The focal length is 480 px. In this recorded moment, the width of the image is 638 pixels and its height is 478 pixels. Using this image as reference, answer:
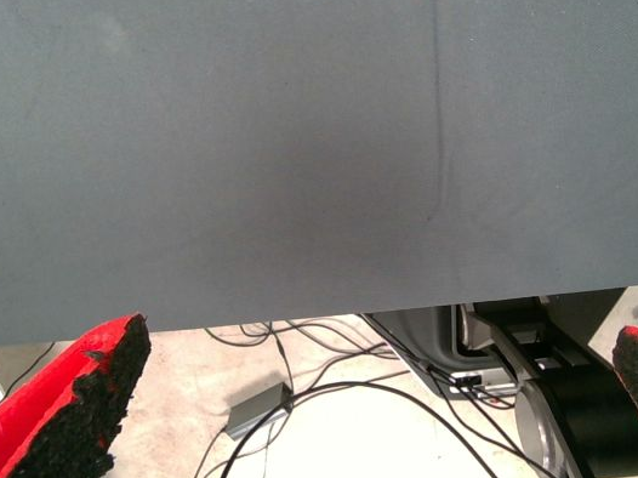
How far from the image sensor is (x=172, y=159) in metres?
0.28

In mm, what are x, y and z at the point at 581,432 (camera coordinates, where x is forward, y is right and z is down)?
(527, 298, 220)

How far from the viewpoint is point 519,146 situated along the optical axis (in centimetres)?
26.8

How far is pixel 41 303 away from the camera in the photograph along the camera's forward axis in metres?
0.32

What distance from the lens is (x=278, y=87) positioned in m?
0.26

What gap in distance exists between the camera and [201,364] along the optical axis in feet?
4.56

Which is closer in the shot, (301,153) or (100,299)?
(301,153)

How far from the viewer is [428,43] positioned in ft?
0.80

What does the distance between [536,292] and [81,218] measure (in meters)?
0.29

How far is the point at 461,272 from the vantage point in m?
0.30

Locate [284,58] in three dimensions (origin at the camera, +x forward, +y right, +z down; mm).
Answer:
(250, -18, -96)

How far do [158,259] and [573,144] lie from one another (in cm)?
26.1

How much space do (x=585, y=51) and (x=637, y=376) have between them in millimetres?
217

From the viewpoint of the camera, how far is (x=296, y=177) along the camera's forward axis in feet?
0.92

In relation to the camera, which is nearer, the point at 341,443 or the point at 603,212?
the point at 603,212

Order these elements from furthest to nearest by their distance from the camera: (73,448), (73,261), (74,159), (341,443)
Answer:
(341,443) → (73,261) → (74,159) → (73,448)

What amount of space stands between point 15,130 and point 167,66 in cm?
9.7

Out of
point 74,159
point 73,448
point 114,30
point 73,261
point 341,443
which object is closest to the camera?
point 73,448

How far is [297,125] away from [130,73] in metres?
0.09

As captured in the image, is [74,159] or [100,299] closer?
[74,159]

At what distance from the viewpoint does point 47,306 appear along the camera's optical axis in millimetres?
320

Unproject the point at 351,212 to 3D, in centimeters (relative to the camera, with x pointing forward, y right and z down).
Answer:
(28.8, 2.0, -1.6)

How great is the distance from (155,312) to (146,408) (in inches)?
51.45
